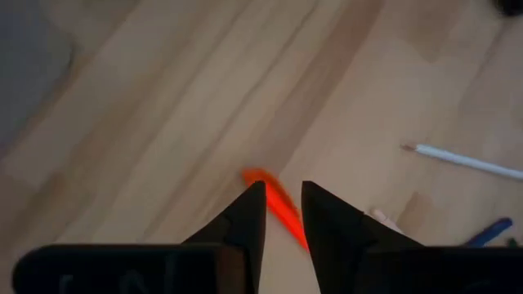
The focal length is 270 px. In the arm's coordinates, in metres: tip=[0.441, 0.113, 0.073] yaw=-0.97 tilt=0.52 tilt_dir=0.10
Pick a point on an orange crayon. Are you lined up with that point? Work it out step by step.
Orange crayon: pixel (281, 210)
Where the gripper would land: (248, 187)
Offset right in the picture ≈ 0.023 m
Offset up in the picture ≈ -0.016 m
Picture right, in the arm's axes = (cos(yaw), sin(yaw)) = (cos(-0.97), sin(-0.97)) = (0.565, -0.825)
Picture up, in the arm's axes = (-sin(yaw), cos(yaw)) = (0.825, 0.565)
Move = offset right * picture right + offset up * picture up = 0.023 * (0.565, -0.825) + (-0.016) * (0.825, 0.565) = (0.000, -0.028) m
New position = tip + move = (0.441, 0.113) + (0.000, -0.028) = (0.441, 0.085) m
Distance to move = sqrt(0.000^2 + (-0.028)^2) = 0.028 m
Lined up (within 0.02 m)? 0.028 >= 0.02, so no
